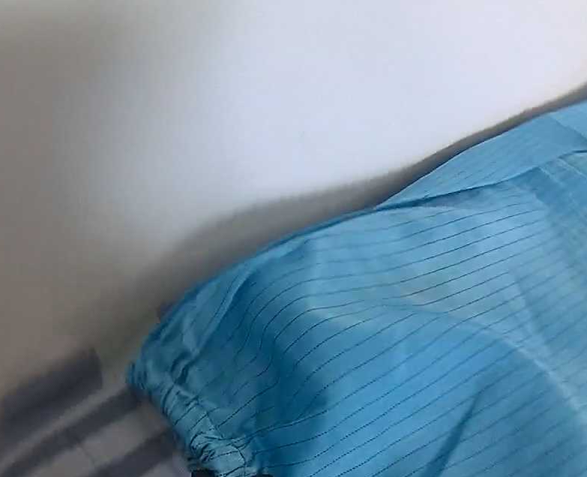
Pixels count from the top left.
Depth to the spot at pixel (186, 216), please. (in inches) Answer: 7.8in
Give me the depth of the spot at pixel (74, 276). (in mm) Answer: 183mm
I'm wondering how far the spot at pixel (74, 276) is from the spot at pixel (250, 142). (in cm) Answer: 9.5cm
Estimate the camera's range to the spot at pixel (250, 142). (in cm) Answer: 19.6cm
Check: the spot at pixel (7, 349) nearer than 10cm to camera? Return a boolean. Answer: false
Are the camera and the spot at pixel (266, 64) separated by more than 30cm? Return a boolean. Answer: false
